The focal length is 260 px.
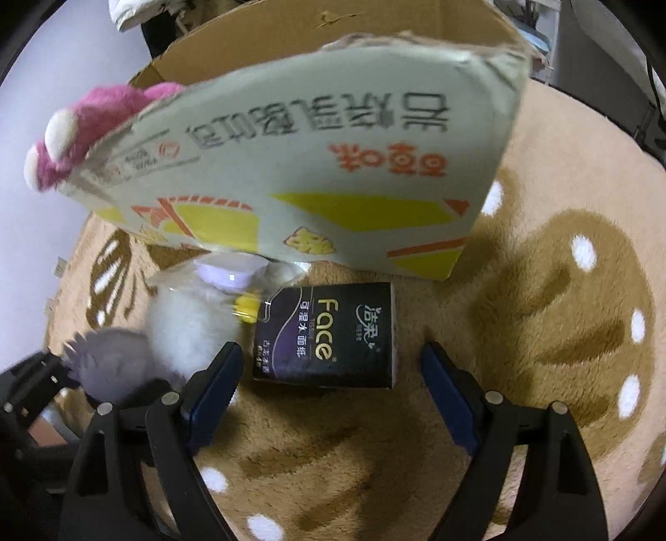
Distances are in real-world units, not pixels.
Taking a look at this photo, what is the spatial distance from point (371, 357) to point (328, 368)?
0.018 m

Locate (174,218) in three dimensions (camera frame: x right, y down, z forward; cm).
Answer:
(-7.9, -2.9, 11.0)

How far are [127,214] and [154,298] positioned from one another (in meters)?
0.081

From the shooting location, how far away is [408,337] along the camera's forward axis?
0.382 feet

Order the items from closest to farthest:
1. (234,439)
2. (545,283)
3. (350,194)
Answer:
(350,194) → (545,283) → (234,439)

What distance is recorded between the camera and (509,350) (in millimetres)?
98

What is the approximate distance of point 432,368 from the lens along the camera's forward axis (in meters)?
0.095

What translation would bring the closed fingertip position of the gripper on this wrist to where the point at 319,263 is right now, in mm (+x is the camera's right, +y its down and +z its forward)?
(-8, -43, 9)

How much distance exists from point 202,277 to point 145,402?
0.074 metres

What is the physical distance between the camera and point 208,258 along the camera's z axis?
133 mm

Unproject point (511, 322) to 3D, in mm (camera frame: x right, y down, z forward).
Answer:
(88, 23, 102)

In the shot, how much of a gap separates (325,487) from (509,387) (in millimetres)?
107

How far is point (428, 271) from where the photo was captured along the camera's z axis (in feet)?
0.359

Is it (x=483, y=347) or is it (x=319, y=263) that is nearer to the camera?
(x=483, y=347)

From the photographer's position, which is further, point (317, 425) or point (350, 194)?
point (317, 425)

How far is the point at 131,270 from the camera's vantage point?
0.191 metres

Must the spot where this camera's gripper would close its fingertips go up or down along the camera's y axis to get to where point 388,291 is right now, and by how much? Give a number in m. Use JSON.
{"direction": "up", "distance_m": 0.030}

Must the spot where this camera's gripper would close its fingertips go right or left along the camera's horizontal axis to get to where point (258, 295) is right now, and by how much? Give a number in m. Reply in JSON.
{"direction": "left", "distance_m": 0.037}

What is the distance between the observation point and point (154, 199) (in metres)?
0.091

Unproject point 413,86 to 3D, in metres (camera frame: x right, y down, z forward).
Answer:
(0.013, -0.029, 0.030)

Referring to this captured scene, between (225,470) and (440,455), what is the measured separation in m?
0.127

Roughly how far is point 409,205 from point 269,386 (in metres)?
0.115

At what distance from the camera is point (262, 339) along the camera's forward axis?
112 millimetres

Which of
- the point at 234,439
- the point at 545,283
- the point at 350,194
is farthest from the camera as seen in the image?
the point at 234,439

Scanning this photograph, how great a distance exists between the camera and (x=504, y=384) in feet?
0.307

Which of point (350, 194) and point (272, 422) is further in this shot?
point (272, 422)

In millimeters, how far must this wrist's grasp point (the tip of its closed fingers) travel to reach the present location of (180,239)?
119
